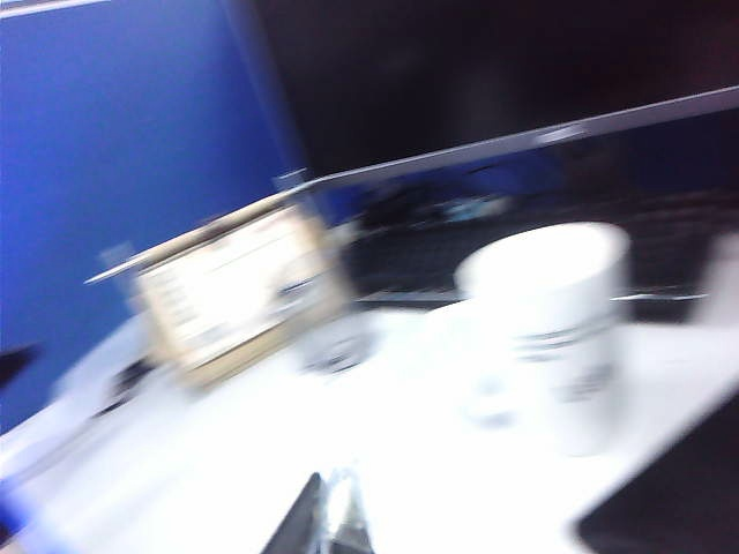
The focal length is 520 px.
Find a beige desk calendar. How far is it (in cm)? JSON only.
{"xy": [209, 283], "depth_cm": 57.2}
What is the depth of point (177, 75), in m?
0.779
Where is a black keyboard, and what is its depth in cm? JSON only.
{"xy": [401, 266], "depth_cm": 58.9}
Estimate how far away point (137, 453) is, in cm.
49.6
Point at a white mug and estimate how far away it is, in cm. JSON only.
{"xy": [527, 271], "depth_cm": 33.5}
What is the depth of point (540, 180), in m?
0.652
